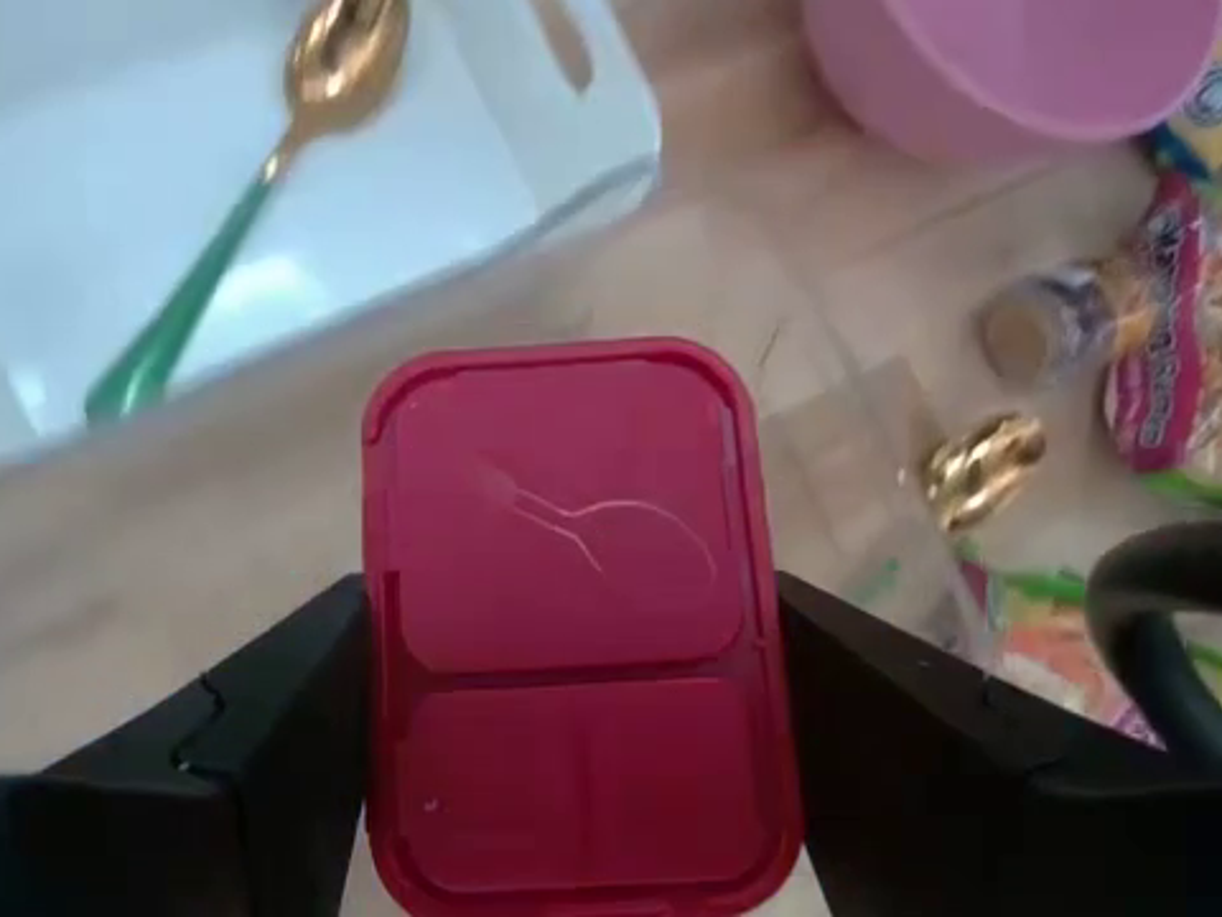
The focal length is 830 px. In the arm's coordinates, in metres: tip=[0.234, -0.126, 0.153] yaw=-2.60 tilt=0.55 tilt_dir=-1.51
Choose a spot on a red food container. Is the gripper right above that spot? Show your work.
Red food container: pixel (566, 612)
Where the gripper would land: (575, 609)
Gap right in the image ≈ -0.009 m
Gap up in the image ≈ 0.001 m
Image right, in the arm's axes = (cos(yaw), sin(yaw)) = (cos(-2.60), sin(-2.60)) = (-0.857, -0.516)
Image up, in the arm's axes = (-sin(yaw), cos(yaw)) = (0.516, -0.857)
Move = gap right × image right + gap up × image up = -0.009 × (-0.857, -0.516) + 0.001 × (0.516, -0.857) = (0.008, 0.004) m
New position = tip + move = (0.234, -0.126) + (0.008, 0.004) = (0.242, -0.122) m
Length of the move = √(0.008² + 0.004²) = 0.009 m
Lined up (within 0.02 m)? 0.009 < 0.02, so yes
